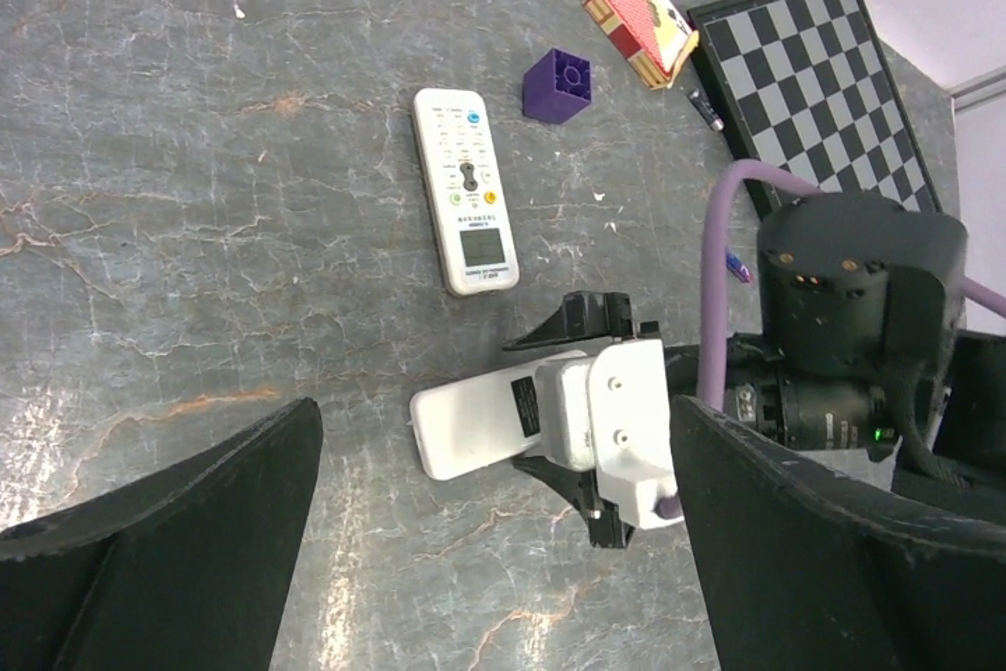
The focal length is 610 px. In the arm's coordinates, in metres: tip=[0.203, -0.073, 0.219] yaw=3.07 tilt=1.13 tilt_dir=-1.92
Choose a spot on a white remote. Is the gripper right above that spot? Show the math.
White remote: pixel (464, 192)
Where the gripper would land: (302, 429)
Error right in the image: about 0.086 m
Error up in the image: about 0.146 m
Image right, in the arm's axes = (cos(yaw), sin(yaw)) = (cos(3.07), sin(3.07)) = (-0.997, 0.072)
Image up, in the arm's axes = (-sin(yaw), cos(yaw)) = (-0.072, -0.997)
Move = error right * image right + error up * image up = 0.086 * (-0.997, 0.072) + 0.146 * (-0.072, -0.997) = (-0.096, -0.139) m
New position = tip + move = (0.203, -0.073) + (-0.096, -0.139) = (0.107, -0.212) m
Length of the move = sqrt((-0.096)^2 + (-0.139)^2) = 0.169 m
Lined up (within 0.02 m)? 0.169 >= 0.02, so no
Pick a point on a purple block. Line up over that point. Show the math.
Purple block: pixel (555, 91)
Where the gripper would land: (302, 429)
Error right in the image: about 0.143 m
Error up in the image: about 0.222 m
Image right, in the arm's axes = (cos(yaw), sin(yaw)) = (cos(3.07), sin(3.07)) = (-0.997, 0.072)
Image up, in the arm's axes = (-sin(yaw), cos(yaw)) = (-0.072, -0.997)
Move = error right * image right + error up * image up = 0.143 * (-0.997, 0.072) + 0.222 * (-0.072, -0.997) = (-0.159, -0.211) m
New position = tip + move = (0.203, -0.073) + (-0.159, -0.211) = (0.044, -0.284) m
Length of the move = sqrt((-0.159)^2 + (-0.211)^2) = 0.264 m
Lined up to begin with (within 0.02 m)? 0.264 >= 0.02, so no
